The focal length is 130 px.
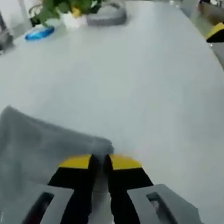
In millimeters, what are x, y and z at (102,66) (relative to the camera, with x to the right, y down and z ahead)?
(-19, -100, 273)

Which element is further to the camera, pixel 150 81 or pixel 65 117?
pixel 150 81

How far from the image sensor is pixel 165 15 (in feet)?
1.826

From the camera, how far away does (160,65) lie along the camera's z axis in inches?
10.23

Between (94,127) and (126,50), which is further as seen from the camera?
(126,50)

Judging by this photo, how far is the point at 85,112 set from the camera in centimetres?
20.2

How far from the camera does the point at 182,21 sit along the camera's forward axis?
485 mm

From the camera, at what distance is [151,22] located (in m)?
0.455

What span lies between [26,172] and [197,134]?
23.0 cm

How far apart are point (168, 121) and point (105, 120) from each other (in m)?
0.094

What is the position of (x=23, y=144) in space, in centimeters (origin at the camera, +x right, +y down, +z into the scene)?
(-10.6, 4.4, 13.0)

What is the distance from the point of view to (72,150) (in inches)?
5.14

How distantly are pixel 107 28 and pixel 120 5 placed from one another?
15.5 centimetres

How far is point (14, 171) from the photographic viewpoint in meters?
0.112

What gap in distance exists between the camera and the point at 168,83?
0.225m

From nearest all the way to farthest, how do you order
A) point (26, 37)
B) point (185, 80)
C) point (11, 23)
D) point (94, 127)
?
point (94, 127) < point (185, 80) < point (26, 37) < point (11, 23)

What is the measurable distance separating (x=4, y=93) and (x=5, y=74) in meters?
0.129
